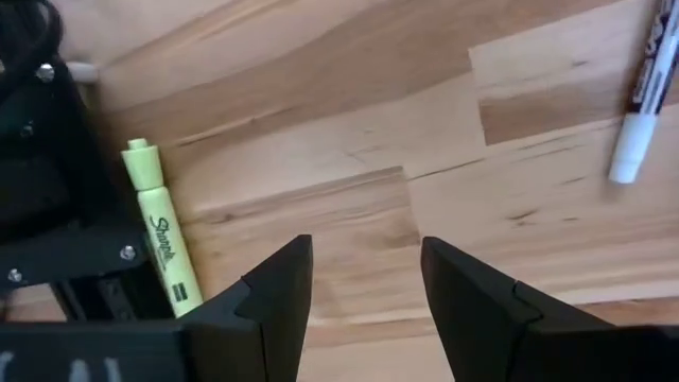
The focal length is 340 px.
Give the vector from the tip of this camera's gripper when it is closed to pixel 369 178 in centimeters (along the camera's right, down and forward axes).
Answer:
(0.4, -2.7, 6.9)

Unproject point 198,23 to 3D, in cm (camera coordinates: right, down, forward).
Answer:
(-7.4, -8.8, 17.7)

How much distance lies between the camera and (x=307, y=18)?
0.535ft

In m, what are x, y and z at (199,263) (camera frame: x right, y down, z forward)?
(-0.093, 0.046, 0.224)

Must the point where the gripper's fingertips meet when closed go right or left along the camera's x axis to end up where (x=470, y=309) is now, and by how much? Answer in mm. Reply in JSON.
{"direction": "right", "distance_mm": 19}

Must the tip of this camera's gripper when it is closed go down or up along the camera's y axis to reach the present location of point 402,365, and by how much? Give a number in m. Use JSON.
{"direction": "down", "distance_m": 0.086}

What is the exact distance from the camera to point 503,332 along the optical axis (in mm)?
64

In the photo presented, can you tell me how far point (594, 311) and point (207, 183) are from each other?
219 mm

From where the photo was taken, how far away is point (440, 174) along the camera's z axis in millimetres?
169

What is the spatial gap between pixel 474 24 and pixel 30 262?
11.42 inches

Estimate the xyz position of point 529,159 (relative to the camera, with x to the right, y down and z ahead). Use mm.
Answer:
(87, -16, 157)

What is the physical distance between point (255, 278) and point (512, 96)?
13.7 cm

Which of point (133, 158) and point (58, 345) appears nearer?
point (58, 345)

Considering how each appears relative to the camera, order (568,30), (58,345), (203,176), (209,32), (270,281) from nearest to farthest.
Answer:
(58,345), (270,281), (568,30), (209,32), (203,176)

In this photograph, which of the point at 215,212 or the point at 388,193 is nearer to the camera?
the point at 388,193

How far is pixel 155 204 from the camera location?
0.660 ft

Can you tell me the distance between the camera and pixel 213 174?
20.1cm

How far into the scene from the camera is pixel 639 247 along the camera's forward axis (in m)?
0.157

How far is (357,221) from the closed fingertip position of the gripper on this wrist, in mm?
78

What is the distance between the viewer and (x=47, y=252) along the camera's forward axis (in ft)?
0.692

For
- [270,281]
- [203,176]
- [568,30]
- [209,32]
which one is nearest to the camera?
[270,281]

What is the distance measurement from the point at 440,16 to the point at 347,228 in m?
0.113

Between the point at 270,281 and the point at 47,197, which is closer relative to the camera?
the point at 270,281

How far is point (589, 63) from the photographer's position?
0.461ft

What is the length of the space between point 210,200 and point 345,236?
8.5 centimetres

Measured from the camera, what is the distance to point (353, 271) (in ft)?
0.648
